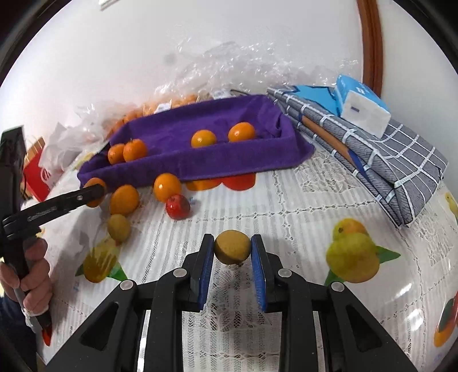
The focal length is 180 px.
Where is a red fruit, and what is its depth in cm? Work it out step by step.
Location: (178, 207)
Edges: (165, 211), (190, 203)
Size in the image = sqrt((190 - 165)**2 + (211 - 203)**2) = 26 px
True size ~ 2.5 cm
Distance from the camera = focal length * true size / size in the image = 180 * 2.5 / 26 = 17.3 cm
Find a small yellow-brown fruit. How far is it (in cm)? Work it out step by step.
Location: (232, 243)
Edges: (232, 229), (232, 264)
Size in the image = 264 - 229 = 35 px
True size ~ 2.3 cm
Distance from the camera = focal length * true size / size in the image = 180 * 2.3 / 35 = 11.8 cm
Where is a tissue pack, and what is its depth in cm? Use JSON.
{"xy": [363, 110], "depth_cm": 19.8}
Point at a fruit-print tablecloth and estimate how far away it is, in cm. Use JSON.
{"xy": [300, 200], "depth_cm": 16.5}
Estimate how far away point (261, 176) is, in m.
0.198
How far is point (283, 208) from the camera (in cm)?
16.3
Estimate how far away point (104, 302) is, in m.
0.046
